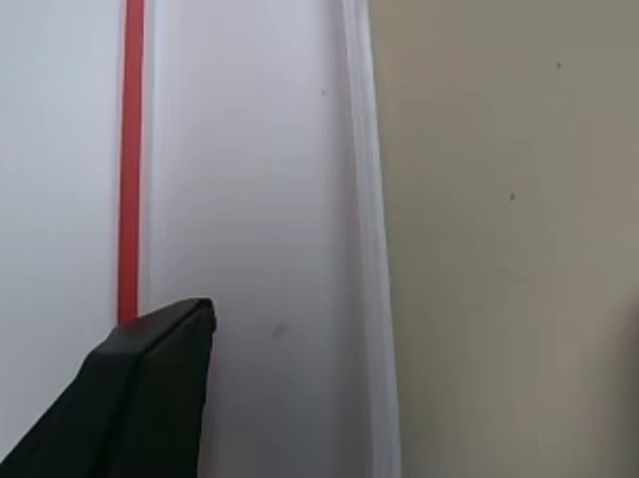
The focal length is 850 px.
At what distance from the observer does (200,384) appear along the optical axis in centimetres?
11.6

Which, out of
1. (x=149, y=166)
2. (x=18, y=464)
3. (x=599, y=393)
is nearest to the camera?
(x=18, y=464)

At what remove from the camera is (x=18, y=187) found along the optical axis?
0.448 ft

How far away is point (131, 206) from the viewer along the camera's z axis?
138 mm

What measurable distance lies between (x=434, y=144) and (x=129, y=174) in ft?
0.163

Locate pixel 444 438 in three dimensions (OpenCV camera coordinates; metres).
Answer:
(0.019, 0.029, 0.122)

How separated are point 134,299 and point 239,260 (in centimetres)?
1.8

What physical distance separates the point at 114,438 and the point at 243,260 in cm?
5.7

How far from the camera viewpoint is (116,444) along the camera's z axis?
86 millimetres

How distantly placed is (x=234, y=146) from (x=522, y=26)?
0.054 meters

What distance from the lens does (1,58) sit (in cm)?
14.5

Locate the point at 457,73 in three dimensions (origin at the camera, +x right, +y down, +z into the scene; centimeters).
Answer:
(2.4, -2.8, 14.4)

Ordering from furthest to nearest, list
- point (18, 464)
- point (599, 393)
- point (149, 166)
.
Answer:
point (149, 166) → point (599, 393) → point (18, 464)

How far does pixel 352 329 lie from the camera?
0.133m

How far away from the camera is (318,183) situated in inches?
5.64

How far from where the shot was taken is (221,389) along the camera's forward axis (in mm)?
131

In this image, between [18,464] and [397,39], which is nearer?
[18,464]

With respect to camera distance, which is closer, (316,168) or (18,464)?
(18,464)

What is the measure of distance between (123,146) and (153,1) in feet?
0.113

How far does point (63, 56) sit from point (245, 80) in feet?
0.099

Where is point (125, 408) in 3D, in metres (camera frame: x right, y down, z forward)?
(-0.020, 0.018, 0.090)

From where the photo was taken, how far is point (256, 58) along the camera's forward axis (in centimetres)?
15.3
